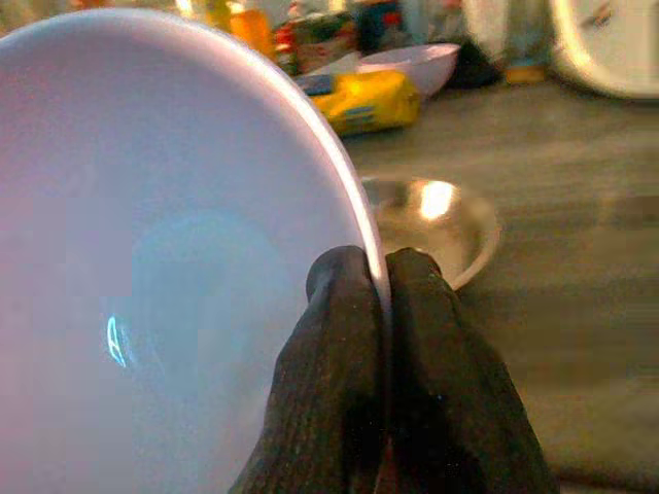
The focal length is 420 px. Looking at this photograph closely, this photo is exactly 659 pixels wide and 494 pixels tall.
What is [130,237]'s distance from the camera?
0.462 ft

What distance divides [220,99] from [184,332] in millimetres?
77

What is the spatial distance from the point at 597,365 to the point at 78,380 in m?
0.21

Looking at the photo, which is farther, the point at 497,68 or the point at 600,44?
the point at 497,68

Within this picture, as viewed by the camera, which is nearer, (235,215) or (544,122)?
(235,215)

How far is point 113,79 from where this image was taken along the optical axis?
0.11m

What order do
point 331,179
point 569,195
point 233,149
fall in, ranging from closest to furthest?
point 331,179 → point 233,149 → point 569,195

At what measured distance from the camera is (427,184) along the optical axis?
0.29 meters

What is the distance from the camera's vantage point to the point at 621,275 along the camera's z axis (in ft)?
0.77

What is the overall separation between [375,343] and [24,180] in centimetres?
12.4

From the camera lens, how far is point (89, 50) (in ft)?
0.34

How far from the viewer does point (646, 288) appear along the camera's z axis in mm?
222

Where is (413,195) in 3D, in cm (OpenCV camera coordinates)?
(5.9, -3.3, 29.2)

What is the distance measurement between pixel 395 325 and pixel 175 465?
9.9 centimetres

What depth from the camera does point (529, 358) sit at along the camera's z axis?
0.20 meters

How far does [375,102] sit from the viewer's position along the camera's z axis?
47.1 centimetres

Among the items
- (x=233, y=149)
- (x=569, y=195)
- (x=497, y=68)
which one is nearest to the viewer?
(x=233, y=149)

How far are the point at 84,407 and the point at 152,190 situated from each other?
0.07 meters

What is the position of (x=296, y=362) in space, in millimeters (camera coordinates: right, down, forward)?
(-5, 18, 63)

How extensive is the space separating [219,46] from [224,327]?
83 mm

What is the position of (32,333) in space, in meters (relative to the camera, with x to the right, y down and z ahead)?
(-0.099, 0.031, 0.139)

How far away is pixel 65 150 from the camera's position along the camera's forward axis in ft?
0.42
